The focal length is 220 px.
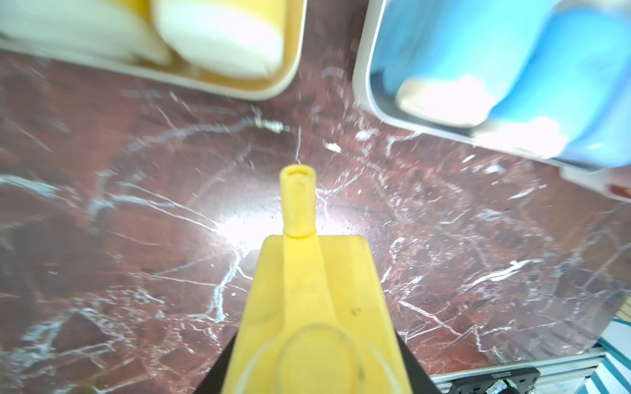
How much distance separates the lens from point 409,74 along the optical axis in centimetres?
11.7

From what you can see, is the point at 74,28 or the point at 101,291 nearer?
the point at 74,28

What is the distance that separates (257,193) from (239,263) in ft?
0.215

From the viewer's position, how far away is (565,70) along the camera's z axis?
113 millimetres

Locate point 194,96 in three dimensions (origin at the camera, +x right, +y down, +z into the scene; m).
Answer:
(-0.083, -0.064, 0.151)

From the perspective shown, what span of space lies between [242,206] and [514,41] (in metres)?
0.186

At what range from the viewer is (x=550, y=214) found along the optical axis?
11.04 inches

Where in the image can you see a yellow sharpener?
(307, 300)

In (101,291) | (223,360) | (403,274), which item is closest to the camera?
(223,360)

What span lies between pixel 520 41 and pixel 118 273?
11.46 inches

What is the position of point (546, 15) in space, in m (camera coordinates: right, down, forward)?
(0.105, -0.077, 0.100)

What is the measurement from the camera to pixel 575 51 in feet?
0.364

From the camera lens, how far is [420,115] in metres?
0.139

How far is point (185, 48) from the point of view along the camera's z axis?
0.263ft

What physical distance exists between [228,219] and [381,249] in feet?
0.508

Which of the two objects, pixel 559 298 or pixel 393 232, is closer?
pixel 393 232

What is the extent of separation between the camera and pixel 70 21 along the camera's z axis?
6.8cm

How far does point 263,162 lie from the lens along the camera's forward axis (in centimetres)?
17.6
